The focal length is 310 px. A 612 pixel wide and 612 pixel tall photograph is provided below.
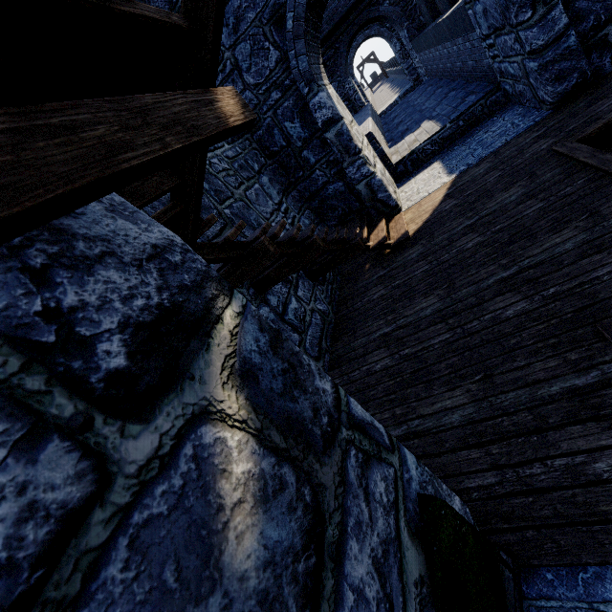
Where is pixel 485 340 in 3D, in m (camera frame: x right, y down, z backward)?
(1.74, 0.34, -2.97)

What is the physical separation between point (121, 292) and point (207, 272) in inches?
13.4

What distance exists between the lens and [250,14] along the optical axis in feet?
16.8

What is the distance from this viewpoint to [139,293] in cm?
85

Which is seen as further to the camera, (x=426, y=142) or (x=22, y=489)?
(x=426, y=142)

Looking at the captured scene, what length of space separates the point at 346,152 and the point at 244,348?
19.1ft

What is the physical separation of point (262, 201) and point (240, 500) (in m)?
5.10

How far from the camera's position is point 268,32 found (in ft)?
17.1

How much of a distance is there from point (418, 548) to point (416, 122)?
11.1 meters

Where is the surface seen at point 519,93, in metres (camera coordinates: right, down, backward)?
(4.16, -4.14, -5.96)

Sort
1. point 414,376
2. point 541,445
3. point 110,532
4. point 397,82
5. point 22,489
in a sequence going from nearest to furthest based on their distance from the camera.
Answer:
point 22,489 < point 110,532 < point 541,445 < point 414,376 < point 397,82

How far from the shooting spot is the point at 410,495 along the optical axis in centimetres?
144

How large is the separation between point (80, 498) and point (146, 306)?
45 centimetres

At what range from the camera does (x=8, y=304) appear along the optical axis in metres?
0.61

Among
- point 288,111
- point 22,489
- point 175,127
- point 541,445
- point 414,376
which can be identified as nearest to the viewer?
point 22,489

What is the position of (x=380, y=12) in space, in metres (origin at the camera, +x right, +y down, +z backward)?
(3.22, -12.75, -13.31)

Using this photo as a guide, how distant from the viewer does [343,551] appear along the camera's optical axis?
0.98 m

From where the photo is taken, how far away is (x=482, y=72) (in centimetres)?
736

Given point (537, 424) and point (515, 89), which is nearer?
point (537, 424)

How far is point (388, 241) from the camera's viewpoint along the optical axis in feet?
18.5

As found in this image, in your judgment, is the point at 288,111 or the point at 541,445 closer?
the point at 541,445

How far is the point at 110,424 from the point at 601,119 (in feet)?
20.1

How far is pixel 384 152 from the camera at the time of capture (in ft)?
25.5
